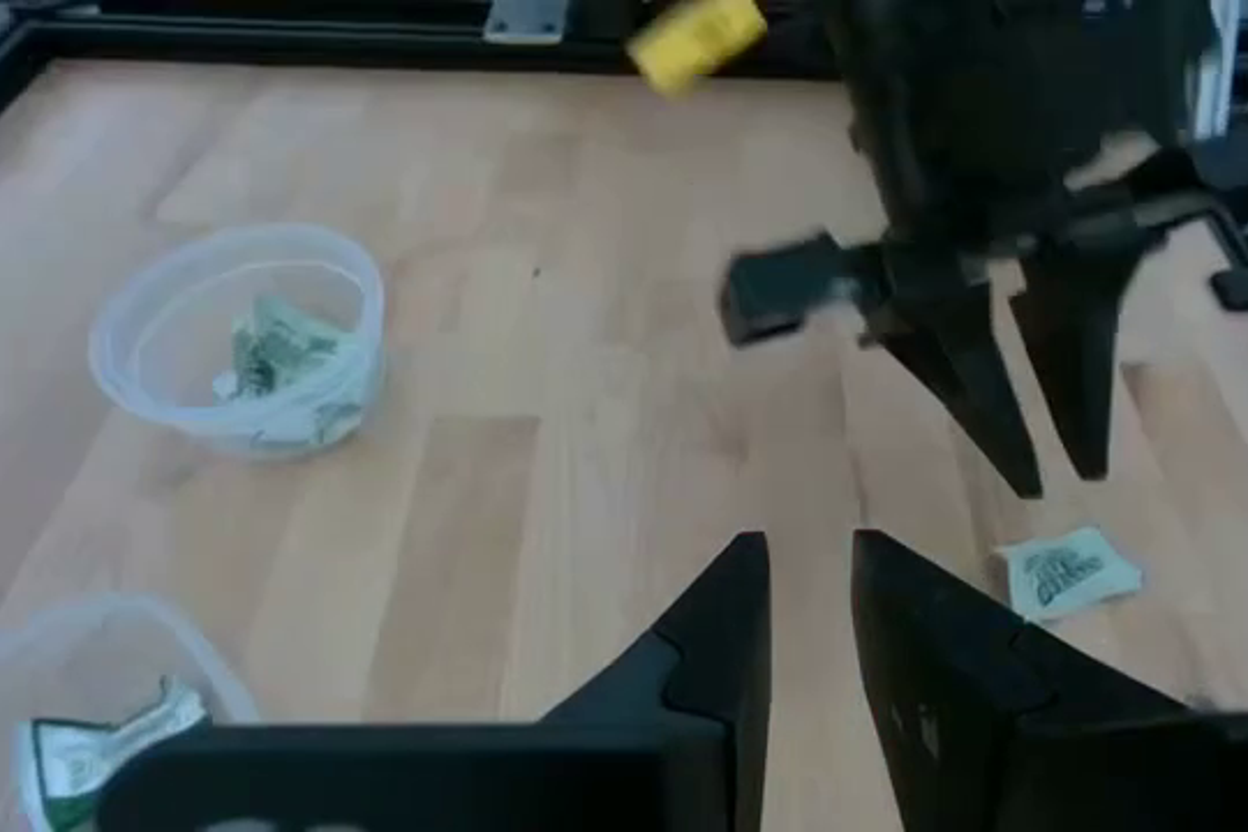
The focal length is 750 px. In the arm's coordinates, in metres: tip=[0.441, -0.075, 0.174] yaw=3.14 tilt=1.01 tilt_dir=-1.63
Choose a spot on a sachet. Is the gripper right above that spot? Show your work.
Sachet: pixel (107, 740)
Spot straight below the gripper: (728, 805)
Offset right in the picture ≈ -0.208 m
Offset up in the picture ≈ 0.018 m
Picture right, in the arm's axes = (cos(yaw), sin(yaw)) = (cos(3.14), sin(3.14)) = (-1.000, 0.002)
Picture up, in the arm's axes = (-sin(yaw), cos(yaw)) = (-0.002, -1.000)
Move = offset right × picture right + offset up × picture up = -0.208 × (-1.000, 0.002) + 0.018 × (-0.002, -1.000) = (0.208, -0.018) m
Target = tip + move = (0.441, -0.075) + (0.208, -0.018) = (0.649, -0.093) m
Length of the move = √(0.208² + (-0.018)²) = 0.209 m
Lined up (within 0.02 m)? 0.209 ≥ 0.02, so no
